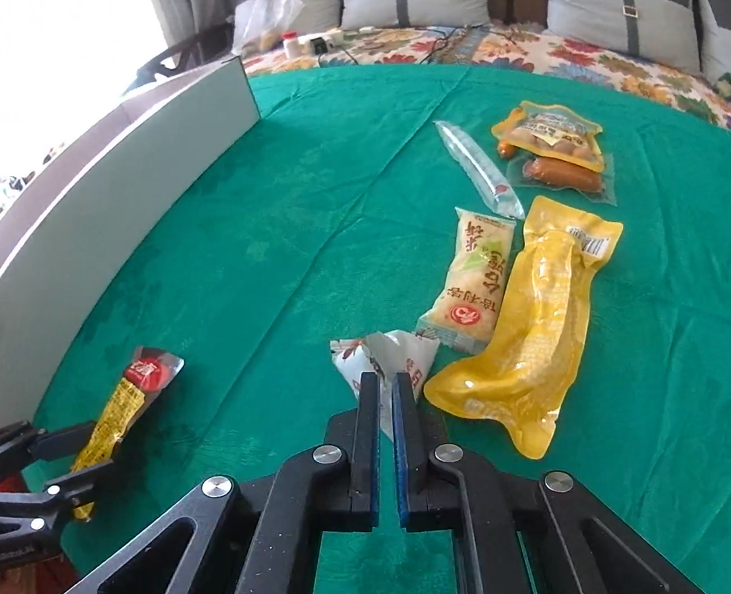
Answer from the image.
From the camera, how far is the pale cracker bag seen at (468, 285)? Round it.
approximately 0.18 m

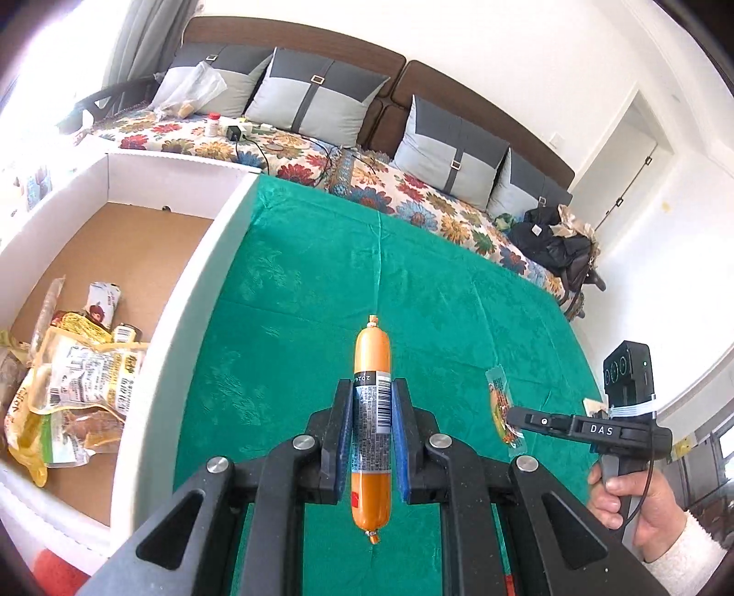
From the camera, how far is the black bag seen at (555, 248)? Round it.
approximately 1.25 m

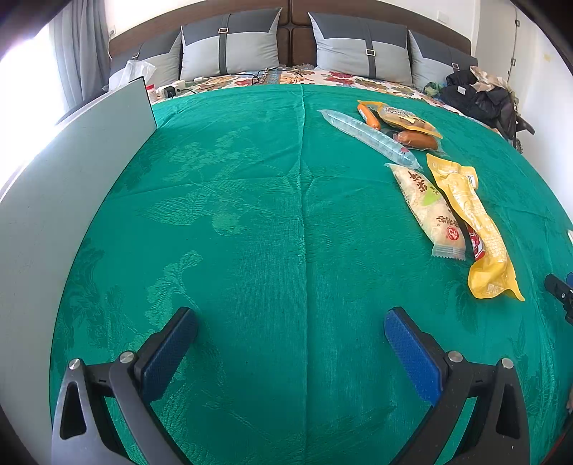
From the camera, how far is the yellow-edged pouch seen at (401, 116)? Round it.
approximately 0.21 m

